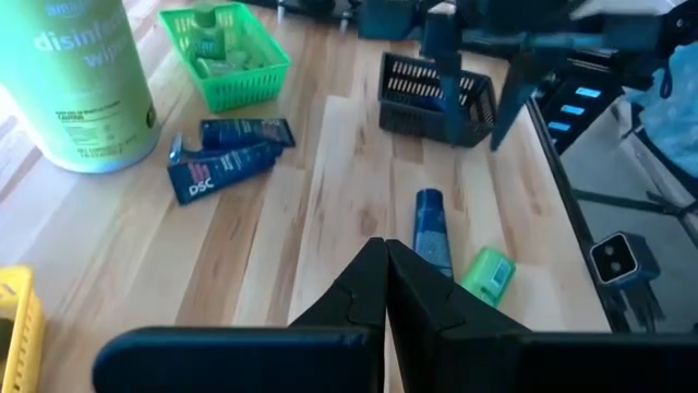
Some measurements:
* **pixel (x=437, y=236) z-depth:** 13.9in
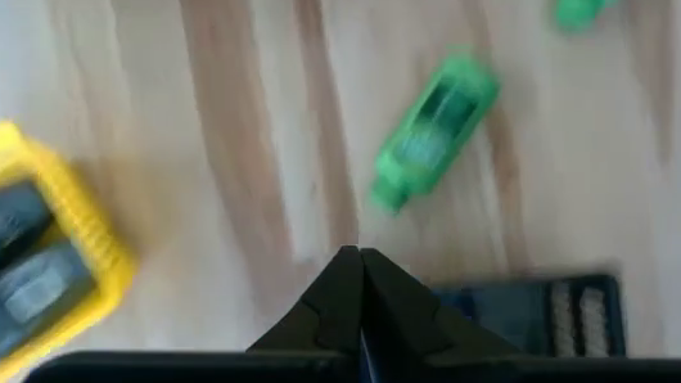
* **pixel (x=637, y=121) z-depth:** 10.3in
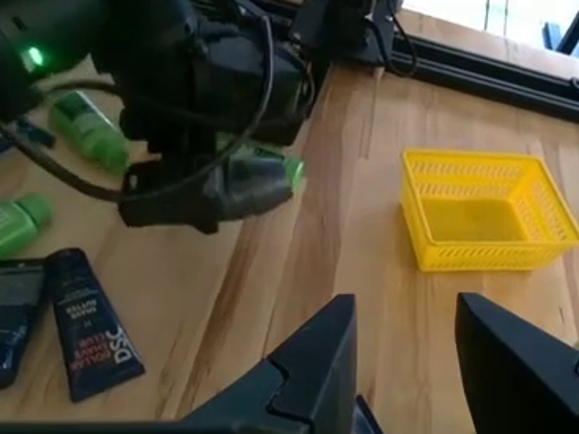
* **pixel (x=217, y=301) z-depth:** 15.9in
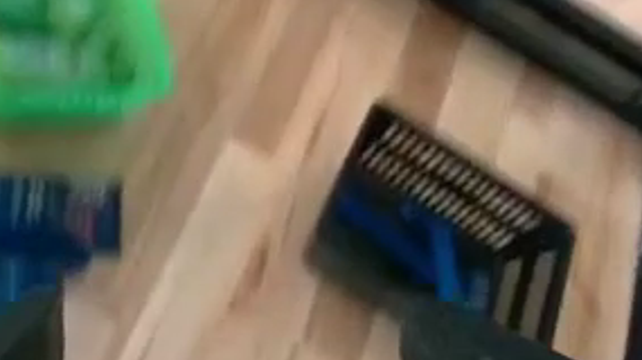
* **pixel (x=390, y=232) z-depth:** 19.1in
